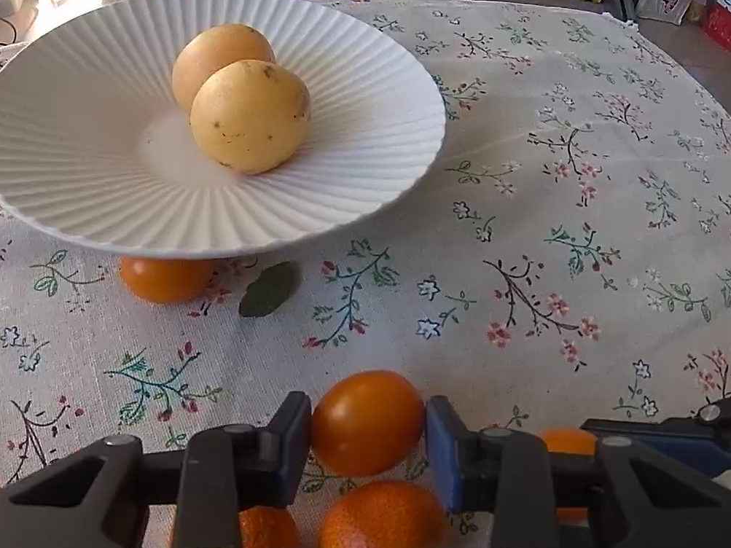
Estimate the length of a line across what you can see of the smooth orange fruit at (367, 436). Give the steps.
True size ≈ 3.1 cm
Endpoints: (367, 371), (367, 477)
Size in pixels = 477 - 371 = 106 px
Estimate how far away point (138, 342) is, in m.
0.190
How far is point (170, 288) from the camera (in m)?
0.191
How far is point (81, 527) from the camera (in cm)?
6.2
